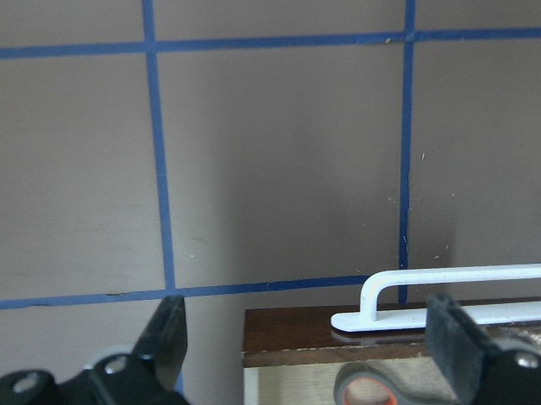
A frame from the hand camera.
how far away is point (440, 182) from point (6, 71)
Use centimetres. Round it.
Looks like 43 centimetres.
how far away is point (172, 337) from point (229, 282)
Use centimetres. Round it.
Looks like 29 centimetres.
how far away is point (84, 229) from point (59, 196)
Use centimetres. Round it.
Looks like 4 centimetres.
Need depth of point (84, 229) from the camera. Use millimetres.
Somewhere near 395 millimetres.
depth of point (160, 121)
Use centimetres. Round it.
It's 38 centimetres away.
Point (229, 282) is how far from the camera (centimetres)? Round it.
Close to 41 centimetres.
